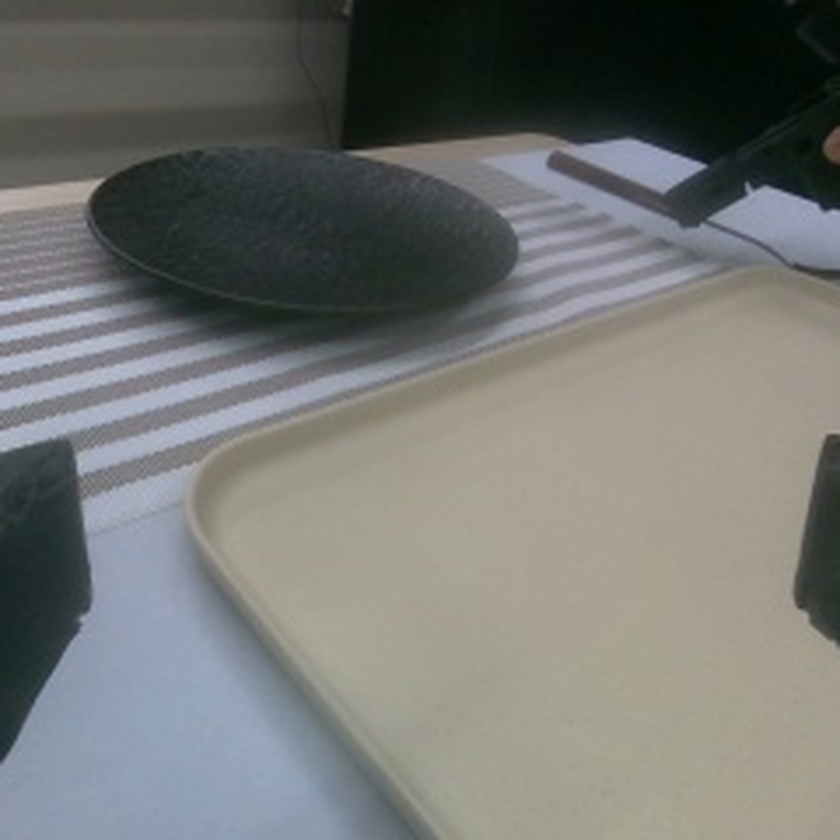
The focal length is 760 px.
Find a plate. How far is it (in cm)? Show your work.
Position in the image: (288, 229)
Edges: (88, 212), (517, 248)
Size in pixels = √((517 − 88)² + (248 − 212)²) = 431 px
Physical size ≈ 20.5 cm
Depth = focal length × physical size ÷ size in pixels = 760 × 20.5 ÷ 431 = 36.1 cm
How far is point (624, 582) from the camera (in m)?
0.22
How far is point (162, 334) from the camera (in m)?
0.31
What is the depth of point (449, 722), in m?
0.18
